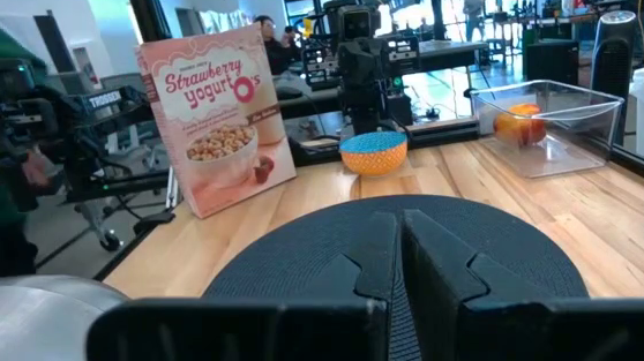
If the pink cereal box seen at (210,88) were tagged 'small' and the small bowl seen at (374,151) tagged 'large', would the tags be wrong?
yes
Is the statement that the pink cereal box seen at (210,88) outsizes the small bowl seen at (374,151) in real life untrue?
no
